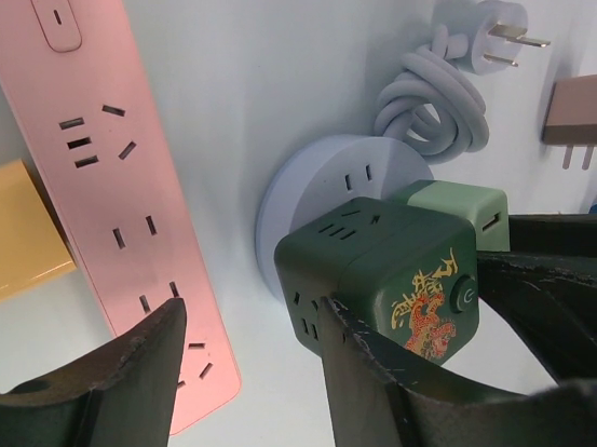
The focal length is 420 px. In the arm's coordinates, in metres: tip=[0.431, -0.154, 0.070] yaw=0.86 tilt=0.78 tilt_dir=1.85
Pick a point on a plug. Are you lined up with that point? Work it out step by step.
Plug: at (494, 27)
Going straight down, the gripper lands at: (213, 282)
Offset right in the picture ~ 0.165 m
Offset up in the picture ~ 0.115 m
Picture right, in the arm's axes = (cos(yaw), sin(yaw)) = (cos(0.86), sin(0.86)) = (0.652, 0.758)
Picture up, in the arm's axes = (-sin(yaw), cos(yaw)) = (-0.758, 0.652)
Move = offset right * picture right + offset up * picture up = 0.165 * (0.652, 0.758) + 0.115 * (-0.758, 0.652) = (0.020, 0.200) m
Goal = tip + move = (0.431, -0.154) + (0.020, 0.200) = (0.451, 0.046) m
Length of the move = sqrt(0.020**2 + 0.200**2) = 0.201 m
Lined up (within 0.02 m)? 0.201 >= 0.02, so no
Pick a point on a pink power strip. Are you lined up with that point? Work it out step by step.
Pink power strip: at (63, 54)
Going straight down, the gripper lands at: (213, 282)
Offset right in the picture ~ -0.050 m
Offset up in the picture ~ 0.084 m
Picture right, in the arm's axes = (cos(yaw), sin(yaw)) = (cos(0.86), sin(0.86)) = (0.652, 0.758)
Picture up, in the arm's axes = (-sin(yaw), cos(yaw)) = (-0.758, 0.652)
Move = offset right * picture right + offset up * picture up = -0.050 * (0.652, 0.758) + 0.084 * (-0.758, 0.652) = (-0.096, 0.017) m
Goal = tip + move = (0.431, -0.154) + (-0.096, 0.017) = (0.335, -0.137) m
Length of the move = sqrt((-0.096)**2 + 0.017**2) = 0.097 m
Lined up (within 0.02 m)? 0.097 >= 0.02, so no
